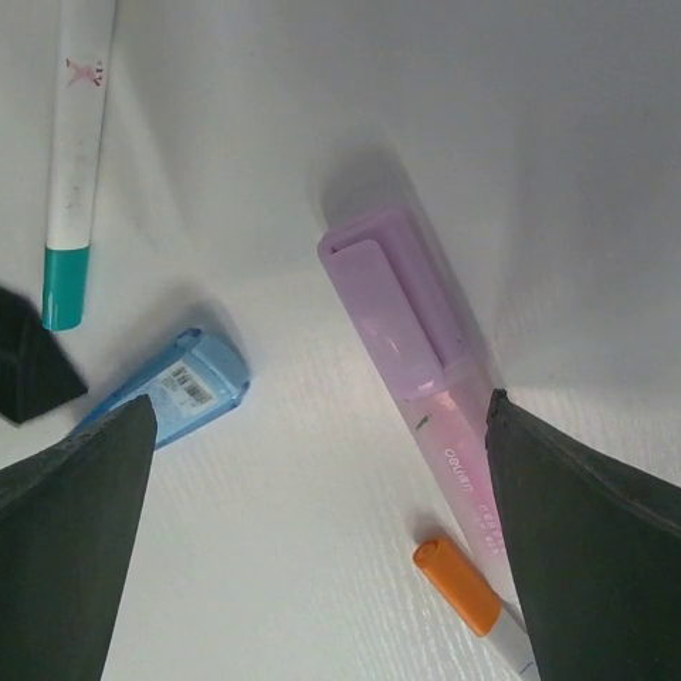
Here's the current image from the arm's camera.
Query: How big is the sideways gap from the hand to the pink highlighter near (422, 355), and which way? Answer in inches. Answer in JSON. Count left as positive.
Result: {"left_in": -1.0}
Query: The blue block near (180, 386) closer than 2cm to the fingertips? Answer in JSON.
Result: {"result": false}
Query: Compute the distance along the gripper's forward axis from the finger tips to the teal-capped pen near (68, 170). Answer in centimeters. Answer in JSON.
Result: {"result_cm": 6.3}
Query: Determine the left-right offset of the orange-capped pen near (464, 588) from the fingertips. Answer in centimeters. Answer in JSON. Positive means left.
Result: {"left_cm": -4.4}
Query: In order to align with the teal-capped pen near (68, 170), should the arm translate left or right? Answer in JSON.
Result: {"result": "left"}
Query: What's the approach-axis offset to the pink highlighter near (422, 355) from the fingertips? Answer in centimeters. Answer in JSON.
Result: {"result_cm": 1.2}
